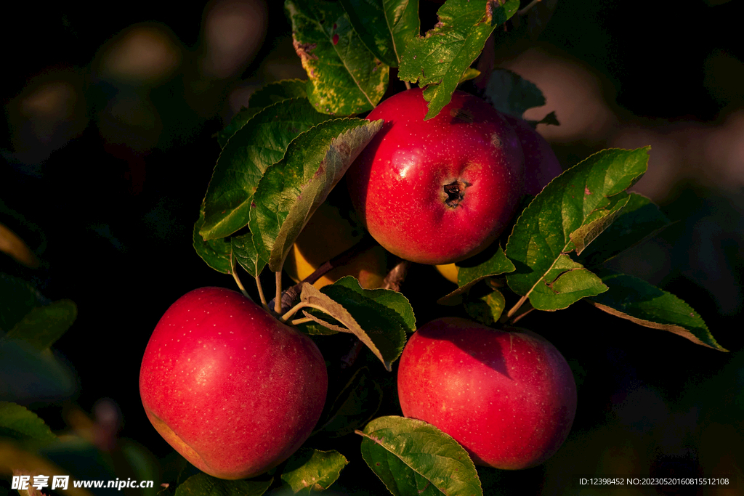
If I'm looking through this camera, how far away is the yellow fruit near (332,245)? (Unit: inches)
10.4
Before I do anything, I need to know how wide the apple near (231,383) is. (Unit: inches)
2.6
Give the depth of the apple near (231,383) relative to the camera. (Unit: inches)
7.7
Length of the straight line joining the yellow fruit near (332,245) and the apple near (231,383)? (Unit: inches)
3.5
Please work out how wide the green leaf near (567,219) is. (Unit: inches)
1.7
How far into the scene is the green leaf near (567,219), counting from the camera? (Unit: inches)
8.7
